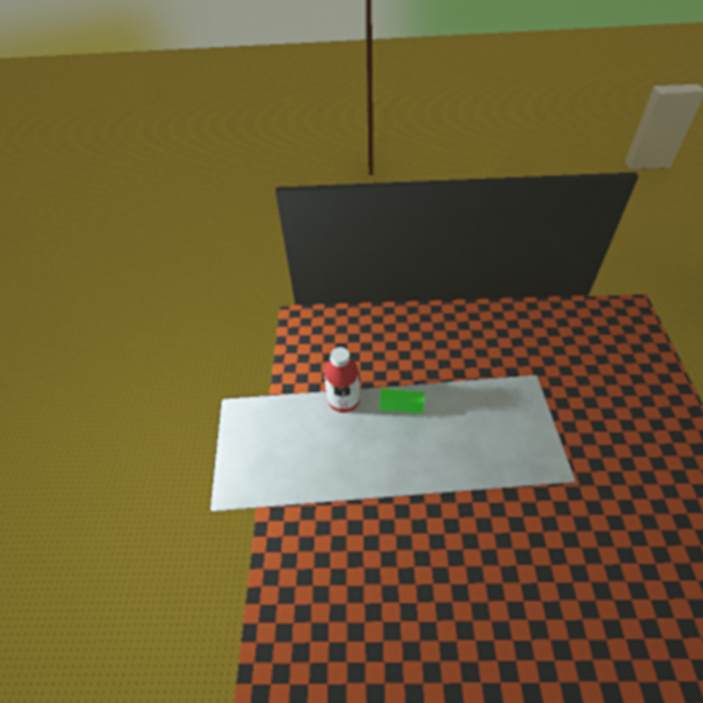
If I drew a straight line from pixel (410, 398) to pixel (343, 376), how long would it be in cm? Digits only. 13.2
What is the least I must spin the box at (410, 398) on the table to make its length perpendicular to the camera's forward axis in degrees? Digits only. 7
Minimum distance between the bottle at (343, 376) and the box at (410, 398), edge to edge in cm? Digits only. 3.9
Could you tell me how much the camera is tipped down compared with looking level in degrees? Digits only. 49
